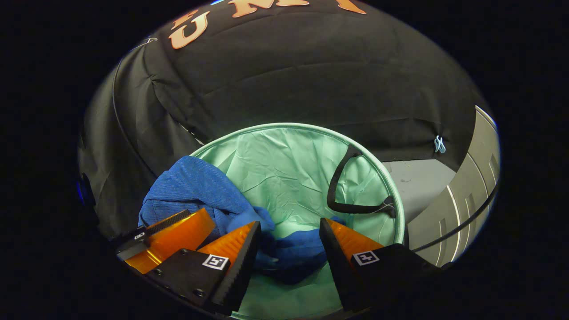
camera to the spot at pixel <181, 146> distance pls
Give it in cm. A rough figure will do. It's roughly 72 cm from the lens.
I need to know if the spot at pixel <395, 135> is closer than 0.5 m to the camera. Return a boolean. False
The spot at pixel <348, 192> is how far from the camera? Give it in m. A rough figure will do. Around 0.24 m.
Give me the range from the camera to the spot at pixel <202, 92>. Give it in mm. Around 568 mm.
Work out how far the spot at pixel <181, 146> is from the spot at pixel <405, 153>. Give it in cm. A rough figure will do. About 142 cm, straight-line.
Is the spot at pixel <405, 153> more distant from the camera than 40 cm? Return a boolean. True
